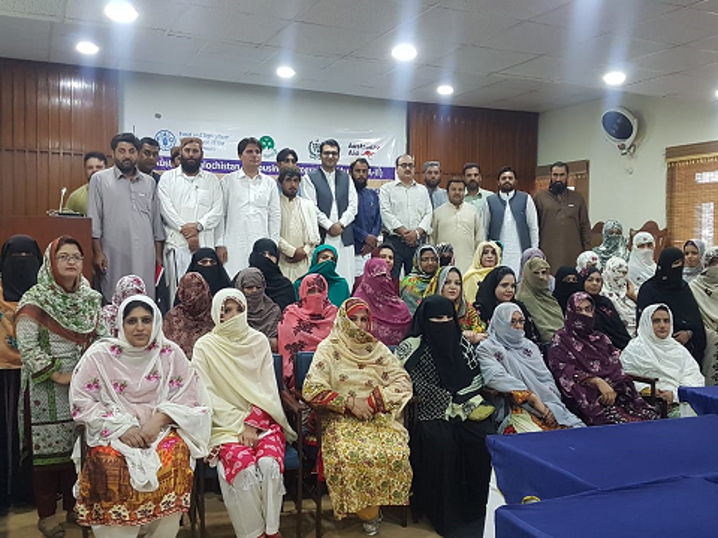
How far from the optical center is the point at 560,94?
7.72 m

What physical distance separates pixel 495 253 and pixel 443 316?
1.77m

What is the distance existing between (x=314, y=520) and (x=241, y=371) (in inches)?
32.1

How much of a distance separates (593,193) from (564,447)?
7.04 m

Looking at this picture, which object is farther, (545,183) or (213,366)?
(545,183)

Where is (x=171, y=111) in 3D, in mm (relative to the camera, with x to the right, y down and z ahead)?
(-1896, -1600, 7174)

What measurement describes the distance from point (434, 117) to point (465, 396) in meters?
5.48

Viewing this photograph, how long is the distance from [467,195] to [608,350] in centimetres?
307

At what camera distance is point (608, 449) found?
1.83 meters

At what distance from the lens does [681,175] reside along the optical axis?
729 cm

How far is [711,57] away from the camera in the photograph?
522cm

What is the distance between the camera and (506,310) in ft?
12.1

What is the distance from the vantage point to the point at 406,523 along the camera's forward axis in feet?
11.0

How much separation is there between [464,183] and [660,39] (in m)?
2.10

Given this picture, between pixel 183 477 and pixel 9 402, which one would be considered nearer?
pixel 183 477

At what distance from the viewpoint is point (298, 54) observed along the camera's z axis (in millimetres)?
5881

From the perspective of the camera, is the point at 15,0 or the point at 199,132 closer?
the point at 15,0

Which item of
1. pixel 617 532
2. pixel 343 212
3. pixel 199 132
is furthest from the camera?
pixel 199 132

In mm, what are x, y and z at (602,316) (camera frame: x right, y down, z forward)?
(1582, 307, 4426)

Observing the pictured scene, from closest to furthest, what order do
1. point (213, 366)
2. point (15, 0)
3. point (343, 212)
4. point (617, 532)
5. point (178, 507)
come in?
point (617, 532)
point (178, 507)
point (213, 366)
point (15, 0)
point (343, 212)

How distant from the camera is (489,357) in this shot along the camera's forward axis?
3.62 meters

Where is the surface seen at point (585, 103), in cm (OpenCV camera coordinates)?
(277, -203, 834)

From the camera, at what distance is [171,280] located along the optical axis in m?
4.95
